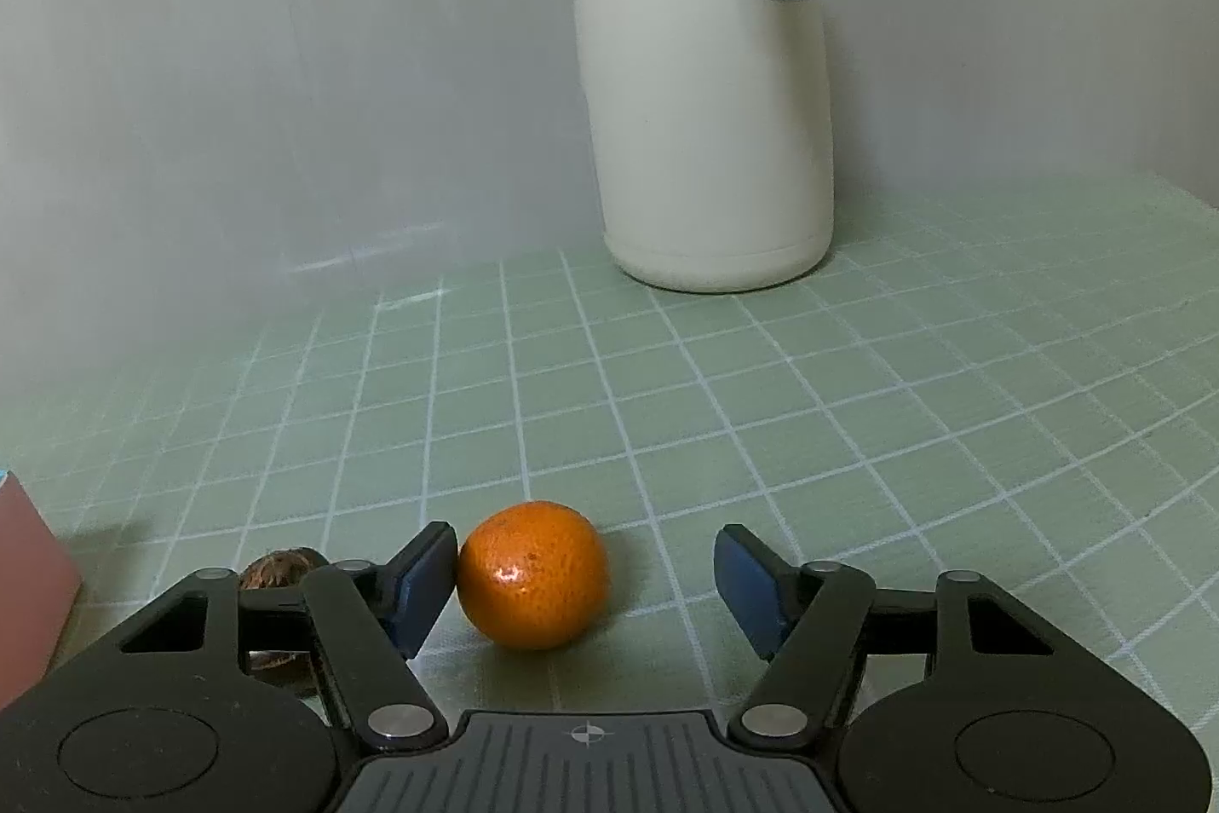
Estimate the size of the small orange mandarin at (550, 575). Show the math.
Actual size ≈ 3.6 cm
Opposite edges: (457, 575), (608, 575)
Size in pixels = 608 − 457 = 151 px
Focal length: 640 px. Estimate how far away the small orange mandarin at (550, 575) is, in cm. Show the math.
Depth = focal length × actual size / size in pixels = 640 × 3.6 / 151 = 15.3 cm
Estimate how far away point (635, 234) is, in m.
0.307
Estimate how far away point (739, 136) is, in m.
0.258
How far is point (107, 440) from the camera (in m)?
0.283
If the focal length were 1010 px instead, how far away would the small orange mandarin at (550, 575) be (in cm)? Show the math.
Depth = focal length × actual size / size in pixels = 1010 × 3.6 / 151 = 24.1 cm
